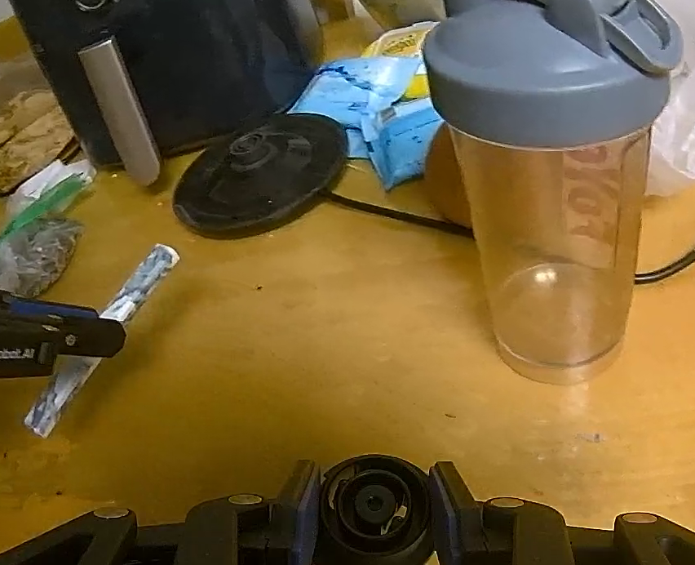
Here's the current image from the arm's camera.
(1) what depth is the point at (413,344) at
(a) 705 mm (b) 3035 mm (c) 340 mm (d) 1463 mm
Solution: c
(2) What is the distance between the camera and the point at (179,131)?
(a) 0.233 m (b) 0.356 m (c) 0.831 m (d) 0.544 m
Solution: d
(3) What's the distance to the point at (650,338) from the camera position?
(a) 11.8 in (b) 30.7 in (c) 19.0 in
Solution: a
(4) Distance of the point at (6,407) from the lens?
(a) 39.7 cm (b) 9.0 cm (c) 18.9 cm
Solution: a
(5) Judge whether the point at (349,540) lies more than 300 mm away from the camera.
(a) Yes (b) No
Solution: b
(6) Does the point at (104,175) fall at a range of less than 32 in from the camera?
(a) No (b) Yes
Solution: b
